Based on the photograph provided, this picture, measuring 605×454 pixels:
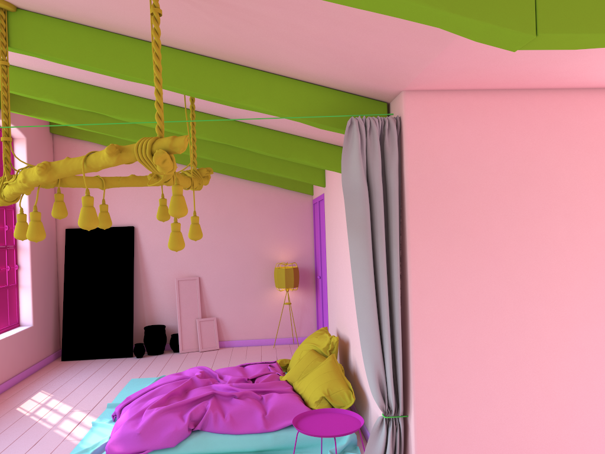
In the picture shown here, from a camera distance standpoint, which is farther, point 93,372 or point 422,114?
point 93,372

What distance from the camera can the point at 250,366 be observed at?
6392 mm

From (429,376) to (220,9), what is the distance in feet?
8.45

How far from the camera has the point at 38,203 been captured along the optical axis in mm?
8397

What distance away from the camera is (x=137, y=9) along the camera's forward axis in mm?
3069

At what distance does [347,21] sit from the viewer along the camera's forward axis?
2587 mm

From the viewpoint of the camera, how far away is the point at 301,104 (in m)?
3.71

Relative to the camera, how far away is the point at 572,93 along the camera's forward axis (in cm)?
352

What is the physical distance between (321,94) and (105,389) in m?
5.26

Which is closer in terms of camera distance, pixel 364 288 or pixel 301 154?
pixel 364 288

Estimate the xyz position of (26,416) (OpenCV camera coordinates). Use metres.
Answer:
(-3.18, 2.11, 6.03)

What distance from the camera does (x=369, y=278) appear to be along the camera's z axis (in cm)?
350

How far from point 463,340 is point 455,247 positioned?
62 centimetres

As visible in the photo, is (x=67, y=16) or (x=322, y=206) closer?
(x=67, y=16)

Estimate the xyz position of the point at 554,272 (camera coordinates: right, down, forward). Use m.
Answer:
(1.69, 0.26, 3.51)

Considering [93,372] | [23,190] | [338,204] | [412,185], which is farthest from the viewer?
[93,372]

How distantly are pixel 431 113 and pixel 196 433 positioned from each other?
3488 mm

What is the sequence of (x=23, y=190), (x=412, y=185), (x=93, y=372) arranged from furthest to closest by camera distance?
(x=93, y=372)
(x=412, y=185)
(x=23, y=190)

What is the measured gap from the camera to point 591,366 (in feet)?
11.6

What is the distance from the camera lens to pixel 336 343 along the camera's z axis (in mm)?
5890

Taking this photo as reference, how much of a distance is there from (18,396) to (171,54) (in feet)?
17.8

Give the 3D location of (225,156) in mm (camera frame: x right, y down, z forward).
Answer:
(-1097, -1082, 7455)

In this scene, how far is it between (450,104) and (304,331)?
660cm
